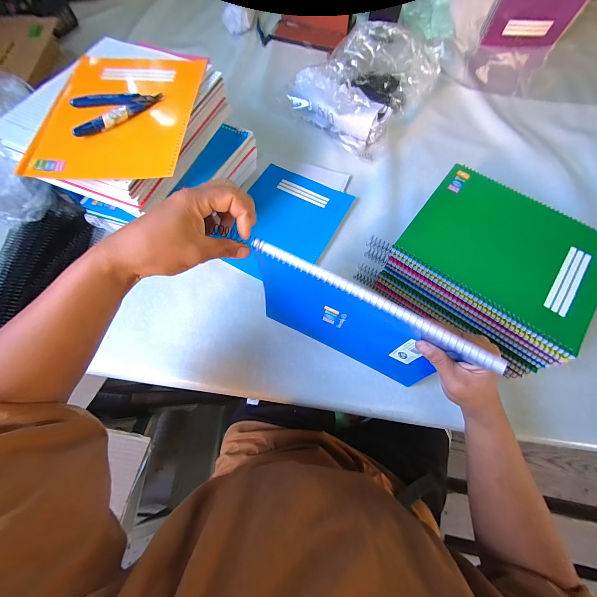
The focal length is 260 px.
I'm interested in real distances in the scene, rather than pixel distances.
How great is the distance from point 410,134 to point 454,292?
0.447 meters

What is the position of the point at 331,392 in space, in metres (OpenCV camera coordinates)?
(0.050, 0.142, 0.388)

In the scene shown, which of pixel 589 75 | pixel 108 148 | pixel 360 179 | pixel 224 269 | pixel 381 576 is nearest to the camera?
pixel 381 576

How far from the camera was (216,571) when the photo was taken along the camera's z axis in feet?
0.538

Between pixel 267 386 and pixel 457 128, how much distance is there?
0.712m

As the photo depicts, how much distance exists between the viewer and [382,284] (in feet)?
1.383

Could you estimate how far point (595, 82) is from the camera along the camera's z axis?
26.86 inches

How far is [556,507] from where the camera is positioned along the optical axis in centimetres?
104.0

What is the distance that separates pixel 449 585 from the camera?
207 millimetres

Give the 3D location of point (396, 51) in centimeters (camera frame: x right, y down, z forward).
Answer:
(20.1, -50.6, 52.3)

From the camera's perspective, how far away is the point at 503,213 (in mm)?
385

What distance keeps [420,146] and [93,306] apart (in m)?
0.672

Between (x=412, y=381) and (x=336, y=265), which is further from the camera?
(x=336, y=265)

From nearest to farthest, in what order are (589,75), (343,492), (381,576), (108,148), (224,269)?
(381,576) → (343,492) → (108,148) → (224,269) → (589,75)

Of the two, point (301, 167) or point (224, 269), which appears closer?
point (224, 269)

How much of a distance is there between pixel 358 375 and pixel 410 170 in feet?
1.456

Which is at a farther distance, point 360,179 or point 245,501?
point 360,179

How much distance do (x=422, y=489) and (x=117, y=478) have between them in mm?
538

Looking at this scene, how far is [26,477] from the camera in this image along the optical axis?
0.172m

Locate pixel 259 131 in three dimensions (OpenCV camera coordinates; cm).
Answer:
(-9.2, -38.9, 59.4)

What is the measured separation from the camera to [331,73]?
1.757ft

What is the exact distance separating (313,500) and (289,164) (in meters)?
0.582

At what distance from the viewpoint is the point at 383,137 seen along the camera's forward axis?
0.549m
